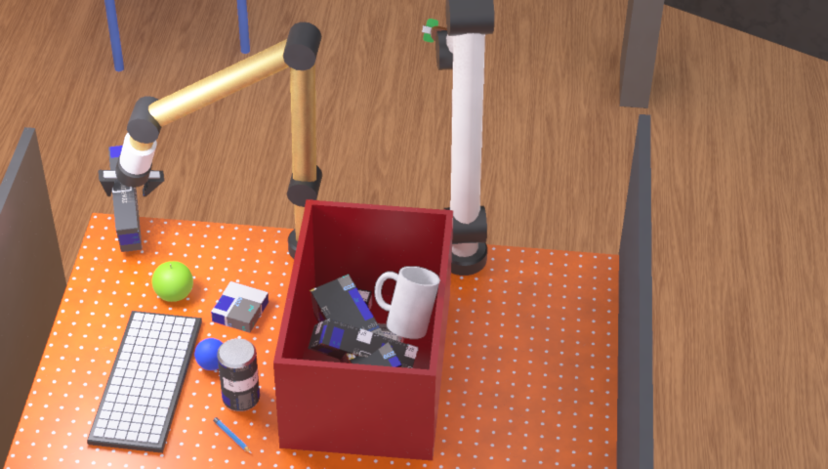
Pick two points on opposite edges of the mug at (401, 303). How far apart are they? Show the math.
True size: about 11.6 cm
Edges: (394, 333), (411, 267)
Apparent size = sqrt((411 - 394)^2 + (333 - 267)^2) = 68 px
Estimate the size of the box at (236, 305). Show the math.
True size: about 8.2 cm
Edges: (218, 300), (260, 313)
Apparent size = sqrt((260 - 218)^2 + (313 - 300)^2) = 44 px
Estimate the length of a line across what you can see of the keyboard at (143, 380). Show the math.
True size: about 13.1 cm
Edges: (112, 371), (181, 392)
Apparent size = sqrt((181 - 112)^2 + (392 - 371)^2) = 72 px
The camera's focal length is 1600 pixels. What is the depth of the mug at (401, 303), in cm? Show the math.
Depth = focal length * true size / apparent size = 1600 * 11.6 / 68 = 272.9 cm
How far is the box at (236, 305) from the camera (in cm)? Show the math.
Depth = focal length * true size / apparent size = 1600 * 8.2 / 44 = 298.2 cm
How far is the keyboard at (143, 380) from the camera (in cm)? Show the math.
Depth = focal length * true size / apparent size = 1600 * 13.1 / 72 = 291.1 cm
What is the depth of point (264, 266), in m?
3.011
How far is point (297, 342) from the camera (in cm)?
275.2
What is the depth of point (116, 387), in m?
2.775
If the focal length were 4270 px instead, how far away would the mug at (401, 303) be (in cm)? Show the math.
Depth = focal length * true size / apparent size = 4270 * 11.6 / 68 = 728.4 cm
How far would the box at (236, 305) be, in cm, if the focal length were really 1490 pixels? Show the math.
Depth = focal length * true size / apparent size = 1490 * 8.2 / 44 = 277.7 cm
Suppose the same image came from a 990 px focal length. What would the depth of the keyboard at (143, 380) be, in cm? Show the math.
Depth = focal length * true size / apparent size = 990 * 13.1 / 72 = 180.1 cm
